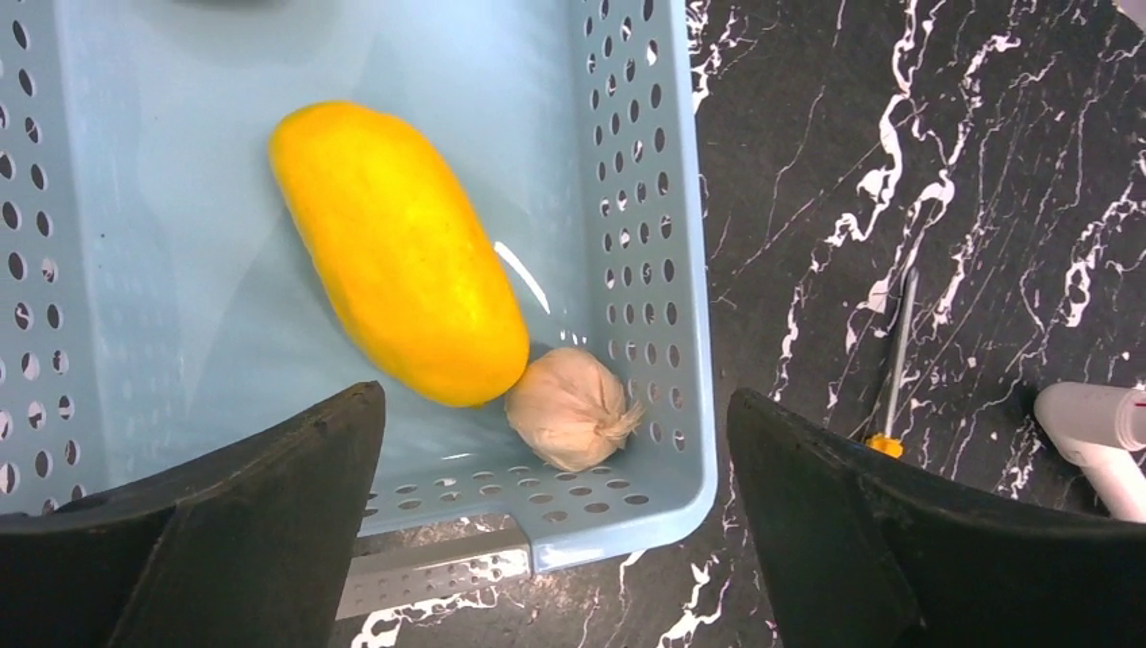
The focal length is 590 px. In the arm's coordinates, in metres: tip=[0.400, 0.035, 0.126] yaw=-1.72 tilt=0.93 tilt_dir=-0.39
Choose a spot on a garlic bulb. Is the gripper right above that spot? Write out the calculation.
Garlic bulb: pixel (566, 412)
Where the gripper would land: (502, 381)
Error right in the image: about 0.024 m
Error up in the image: about -0.012 m
Image right, in the arm's axes = (cos(yaw), sin(yaw)) = (cos(-1.72), sin(-1.72)) = (-0.149, -0.989)
Image up, in the arm's axes = (-sin(yaw), cos(yaw)) = (0.989, -0.149)
Move = error right * image right + error up * image up = 0.024 * (-0.149, -0.989) + (-0.012) * (0.989, -0.149) = (-0.015, -0.022) m
Goal = tip + move = (0.400, 0.035) + (-0.015, -0.022) = (0.385, 0.013) m
Distance to move = sqrt((-0.015)^2 + (-0.022)^2) = 0.027 m
Lined up (within 0.02 m)? 0.027 >= 0.02, so no
